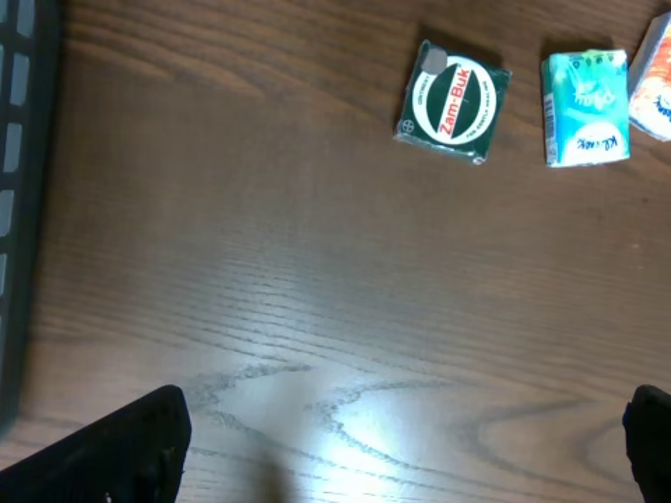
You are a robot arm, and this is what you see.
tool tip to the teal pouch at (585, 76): 11.0 in.
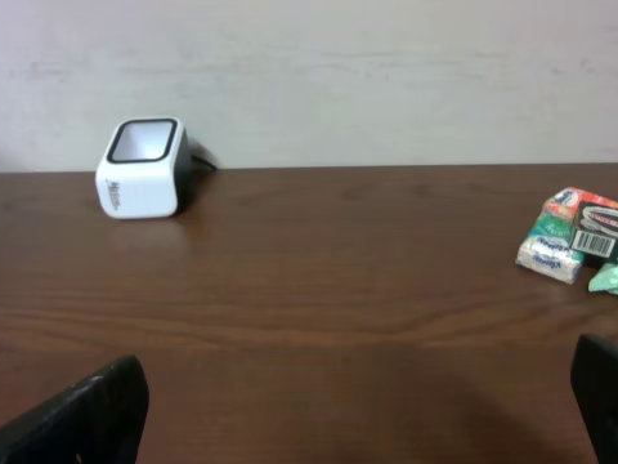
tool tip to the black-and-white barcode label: 13.8 in.
